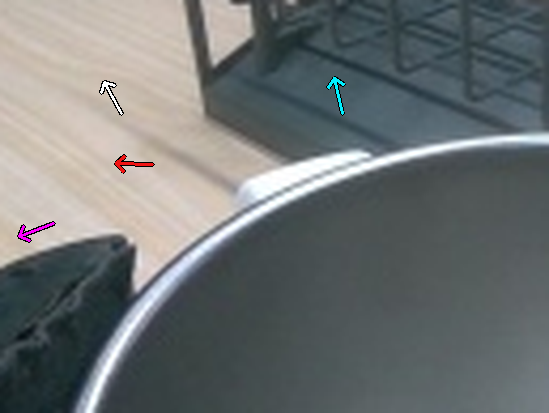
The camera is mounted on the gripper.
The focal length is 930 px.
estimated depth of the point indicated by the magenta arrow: 0.303 metres
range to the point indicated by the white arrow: 0.389 metres
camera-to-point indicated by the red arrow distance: 0.333 metres
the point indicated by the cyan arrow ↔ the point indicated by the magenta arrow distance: 0.111 metres
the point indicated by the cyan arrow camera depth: 0.318 metres
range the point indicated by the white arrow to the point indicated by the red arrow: 0.068 metres
